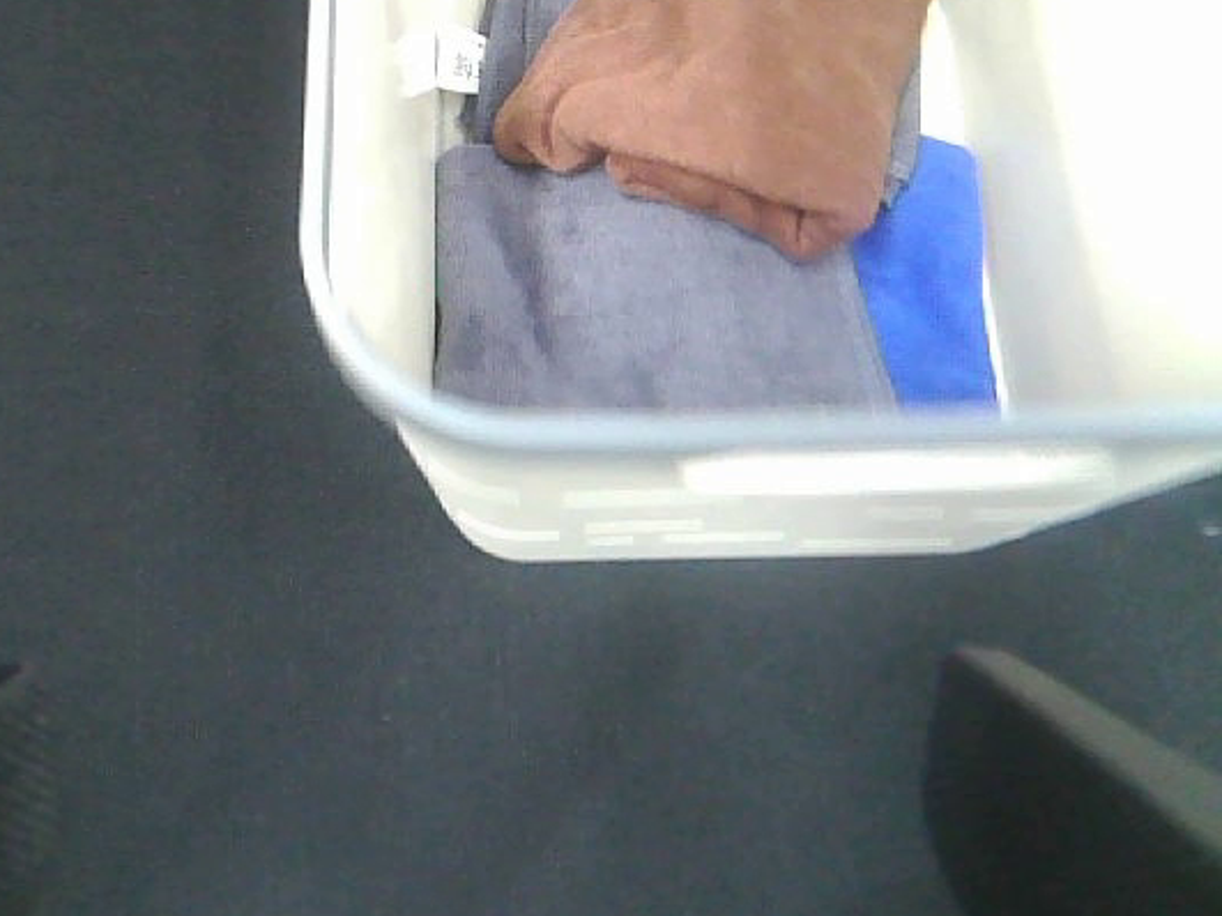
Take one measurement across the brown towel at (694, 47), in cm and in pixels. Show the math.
Physical size ≈ 13.1 cm
Edges: (566, 13), (899, 103)
Size in pixels = √((899 − 566)² + (103 − 13)²) = 345 px
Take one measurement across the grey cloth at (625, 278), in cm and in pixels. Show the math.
Physical size ≈ 15.2 cm
Edges: (438, 275), (857, 282)
Size in pixels = √((857 − 438)² + (282 − 275)²) = 419 px
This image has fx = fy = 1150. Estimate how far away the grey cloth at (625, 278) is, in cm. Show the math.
Distance from the camera = focal length × physical size / size in pixels = 1150 × 15.2 / 419 = 41.7 cm
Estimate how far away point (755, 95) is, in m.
0.392
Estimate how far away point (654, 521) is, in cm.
34.2
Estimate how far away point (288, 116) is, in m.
0.511
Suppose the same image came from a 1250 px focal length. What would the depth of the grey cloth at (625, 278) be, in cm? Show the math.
Distance from the camera = focal length × physical size / size in pixels = 1250 × 15.2 / 419 = 45.3 cm
